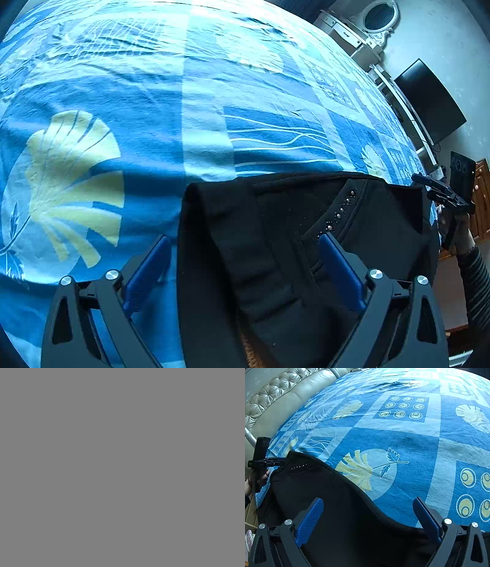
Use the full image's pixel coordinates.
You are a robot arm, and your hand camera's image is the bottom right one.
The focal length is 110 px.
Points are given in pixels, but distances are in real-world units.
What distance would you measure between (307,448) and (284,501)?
0.646 feet

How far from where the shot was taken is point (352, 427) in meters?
0.29

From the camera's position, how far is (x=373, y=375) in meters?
0.65

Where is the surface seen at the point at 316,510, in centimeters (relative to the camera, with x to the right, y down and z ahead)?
(-4.9, 4.1, 9.2)

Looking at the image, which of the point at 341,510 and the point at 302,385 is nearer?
the point at 341,510

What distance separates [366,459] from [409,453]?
80mm

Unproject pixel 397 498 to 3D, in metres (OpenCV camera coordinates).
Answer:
(0.043, 0.044, 0.149)

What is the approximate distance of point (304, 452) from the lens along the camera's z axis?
32.0 centimetres

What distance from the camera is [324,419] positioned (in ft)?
1.34

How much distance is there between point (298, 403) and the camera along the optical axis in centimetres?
83.8

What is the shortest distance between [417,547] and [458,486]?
0.340 feet

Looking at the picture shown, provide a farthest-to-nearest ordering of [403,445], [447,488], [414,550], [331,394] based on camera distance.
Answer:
[331,394]
[403,445]
[447,488]
[414,550]

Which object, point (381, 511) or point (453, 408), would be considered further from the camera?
point (453, 408)

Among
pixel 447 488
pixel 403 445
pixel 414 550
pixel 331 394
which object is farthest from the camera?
pixel 331 394

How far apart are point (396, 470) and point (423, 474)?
0.148 feet

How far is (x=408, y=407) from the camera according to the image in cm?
25.7

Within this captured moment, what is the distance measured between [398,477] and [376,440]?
0.10 m

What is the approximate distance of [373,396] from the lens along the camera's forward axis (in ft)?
1.21

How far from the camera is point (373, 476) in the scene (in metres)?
0.18

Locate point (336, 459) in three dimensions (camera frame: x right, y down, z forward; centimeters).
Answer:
(-6.8, -1.7, 23.7)

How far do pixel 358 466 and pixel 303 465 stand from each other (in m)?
0.17

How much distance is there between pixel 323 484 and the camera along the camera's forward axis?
19.8 cm

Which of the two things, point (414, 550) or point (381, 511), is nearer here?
point (414, 550)
